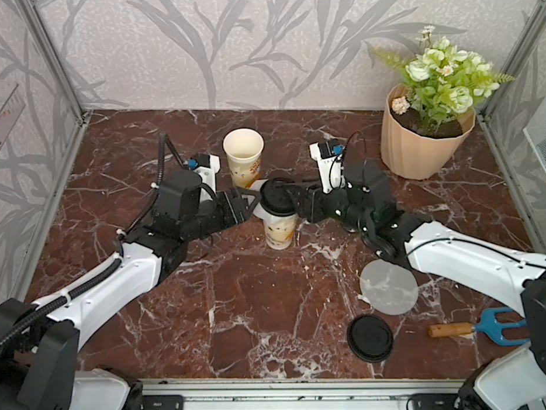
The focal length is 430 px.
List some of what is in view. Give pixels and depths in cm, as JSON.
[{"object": "pink ribbed flower pot", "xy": [411, 147], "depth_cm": 97.2}, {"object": "green white artificial flowers", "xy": [445, 81], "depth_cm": 85.7}]
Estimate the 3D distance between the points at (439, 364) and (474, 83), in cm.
55.4
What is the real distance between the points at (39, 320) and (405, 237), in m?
0.477
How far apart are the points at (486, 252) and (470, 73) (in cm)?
46.5
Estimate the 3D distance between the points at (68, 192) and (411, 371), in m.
0.860
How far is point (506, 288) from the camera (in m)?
0.493
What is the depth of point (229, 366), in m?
0.811
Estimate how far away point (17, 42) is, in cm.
99.0
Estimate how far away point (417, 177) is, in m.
1.076
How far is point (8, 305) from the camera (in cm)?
45.3
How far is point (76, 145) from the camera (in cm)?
119.8
